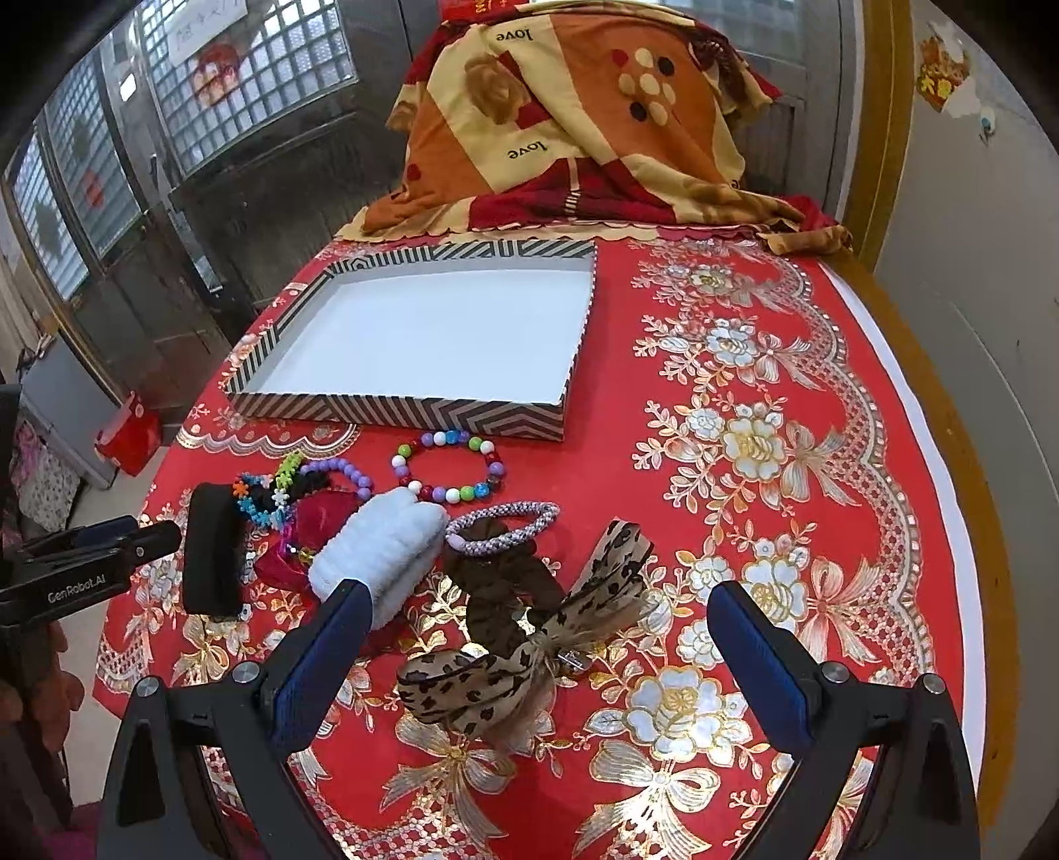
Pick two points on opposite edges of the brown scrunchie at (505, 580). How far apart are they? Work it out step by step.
Real size ≈ 4.6 cm
Opposite edges: (467, 604), (550, 571)
Size in the image = √((550 − 467)² + (604 − 571)²) = 89 px
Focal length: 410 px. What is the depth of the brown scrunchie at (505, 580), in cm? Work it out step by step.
Distance from the camera = focal length × real size ÷ size in the image = 410 × 4.6 ÷ 89 = 21.2 cm
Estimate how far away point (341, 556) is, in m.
0.19
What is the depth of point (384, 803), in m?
0.15
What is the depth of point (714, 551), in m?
0.22
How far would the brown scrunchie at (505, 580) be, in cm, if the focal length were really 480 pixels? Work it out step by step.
Distance from the camera = focal length × real size ÷ size in the image = 480 × 4.6 ÷ 89 = 24.8 cm
